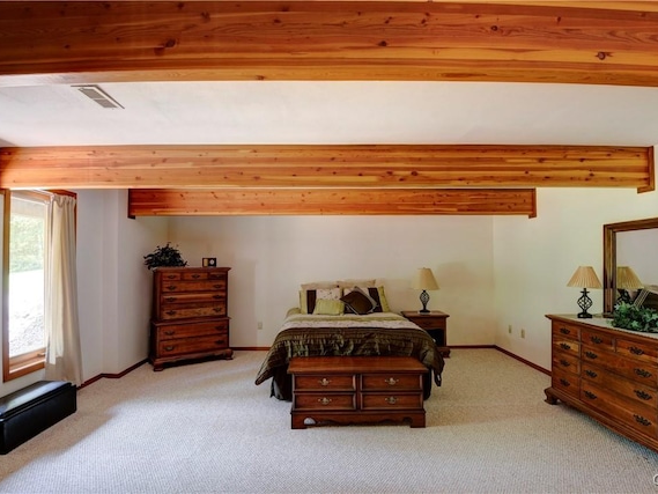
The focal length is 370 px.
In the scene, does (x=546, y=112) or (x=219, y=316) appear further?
(x=219, y=316)

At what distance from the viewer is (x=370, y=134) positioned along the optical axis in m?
2.87

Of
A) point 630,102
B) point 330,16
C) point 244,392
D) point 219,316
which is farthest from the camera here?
point 219,316

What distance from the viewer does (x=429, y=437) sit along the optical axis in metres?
2.91

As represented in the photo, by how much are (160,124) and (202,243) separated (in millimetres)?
3532

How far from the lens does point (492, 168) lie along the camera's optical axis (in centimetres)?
315

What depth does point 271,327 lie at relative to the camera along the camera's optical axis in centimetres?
589

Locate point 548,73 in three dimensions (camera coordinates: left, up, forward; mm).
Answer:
(-848, 669, 1422)

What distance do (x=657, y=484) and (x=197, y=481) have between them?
2885 millimetres

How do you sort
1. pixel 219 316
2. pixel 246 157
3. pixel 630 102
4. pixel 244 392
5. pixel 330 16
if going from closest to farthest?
pixel 330 16 < pixel 630 102 < pixel 246 157 < pixel 244 392 < pixel 219 316

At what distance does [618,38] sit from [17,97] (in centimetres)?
300

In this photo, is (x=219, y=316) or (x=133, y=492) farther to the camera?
(x=219, y=316)

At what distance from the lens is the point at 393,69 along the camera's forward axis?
141 centimetres

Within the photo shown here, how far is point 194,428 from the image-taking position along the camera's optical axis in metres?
3.08

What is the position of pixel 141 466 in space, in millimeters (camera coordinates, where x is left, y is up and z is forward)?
(1271, -1491, 2508)

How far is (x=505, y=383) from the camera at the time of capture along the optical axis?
4172 millimetres

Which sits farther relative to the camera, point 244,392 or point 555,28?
point 244,392

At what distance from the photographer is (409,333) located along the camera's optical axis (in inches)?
149

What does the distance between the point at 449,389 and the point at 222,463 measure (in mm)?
2512

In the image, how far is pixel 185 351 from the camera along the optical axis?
5007 mm

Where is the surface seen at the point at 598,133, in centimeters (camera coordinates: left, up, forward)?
(-207, 87, 284)

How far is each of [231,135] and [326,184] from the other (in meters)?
0.86

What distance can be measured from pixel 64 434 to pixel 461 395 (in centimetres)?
362
